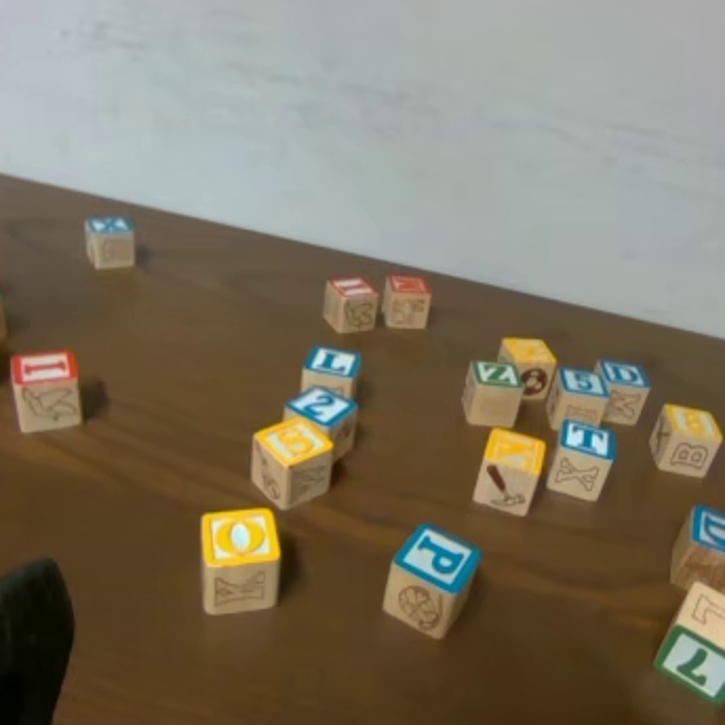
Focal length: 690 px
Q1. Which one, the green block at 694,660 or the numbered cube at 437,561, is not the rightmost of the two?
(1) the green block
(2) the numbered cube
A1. 2

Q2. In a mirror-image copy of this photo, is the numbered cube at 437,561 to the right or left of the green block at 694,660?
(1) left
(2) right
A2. 2

